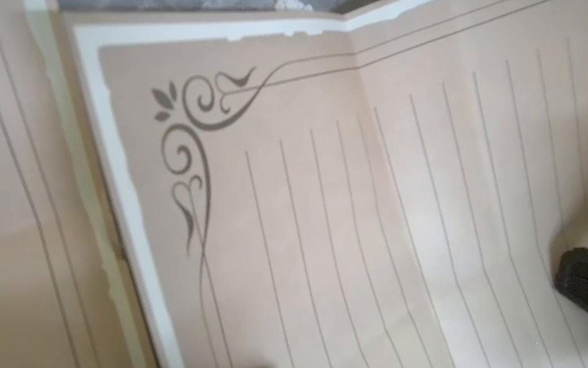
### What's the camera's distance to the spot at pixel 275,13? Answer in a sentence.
The distance between the camera and the spot at pixel 275,13 comes out to 125mm.

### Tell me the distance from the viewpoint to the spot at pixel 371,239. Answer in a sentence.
From where the picture was taken, the spot at pixel 371,239 is about 125mm away.

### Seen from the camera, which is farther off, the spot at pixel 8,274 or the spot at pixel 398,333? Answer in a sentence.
Comparing the spot at pixel 8,274 with the spot at pixel 398,333, the object at greater depth is the spot at pixel 398,333.

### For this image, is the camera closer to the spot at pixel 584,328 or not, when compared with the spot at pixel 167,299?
no

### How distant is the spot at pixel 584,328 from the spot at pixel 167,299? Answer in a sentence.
As the crow flies, the spot at pixel 167,299 to the spot at pixel 584,328 is 165mm.

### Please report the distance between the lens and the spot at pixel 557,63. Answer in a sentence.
The range from the camera to the spot at pixel 557,63 is 156mm.

